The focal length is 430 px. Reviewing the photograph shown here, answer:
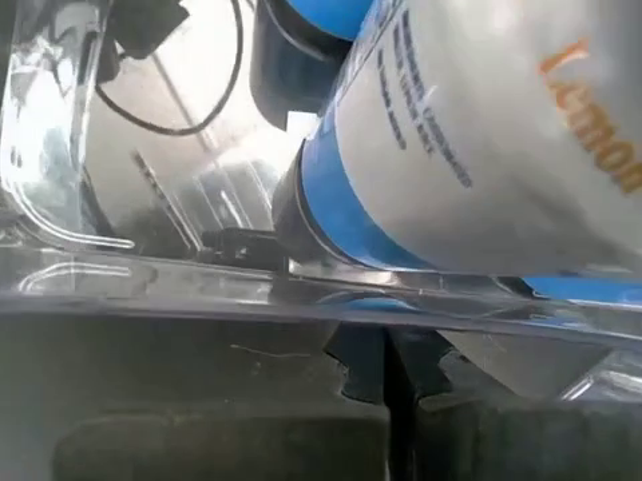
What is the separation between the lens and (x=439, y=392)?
0.200 ft

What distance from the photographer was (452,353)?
73 mm

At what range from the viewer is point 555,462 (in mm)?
35

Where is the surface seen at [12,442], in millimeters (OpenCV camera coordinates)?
(-99, 65, 137)

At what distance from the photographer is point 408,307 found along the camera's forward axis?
0.162 m

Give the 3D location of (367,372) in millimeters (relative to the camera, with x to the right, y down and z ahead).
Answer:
(7, 21, 70)

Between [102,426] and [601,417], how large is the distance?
40 mm

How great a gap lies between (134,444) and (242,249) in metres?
0.124

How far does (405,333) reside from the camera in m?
0.083

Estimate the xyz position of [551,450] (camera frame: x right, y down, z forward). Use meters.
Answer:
(0.019, 0.017, 0.034)

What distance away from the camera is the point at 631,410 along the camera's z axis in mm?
35

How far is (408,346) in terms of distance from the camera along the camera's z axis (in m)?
0.076

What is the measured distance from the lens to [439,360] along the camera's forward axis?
0.232 feet

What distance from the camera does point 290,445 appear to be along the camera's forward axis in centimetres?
3.4
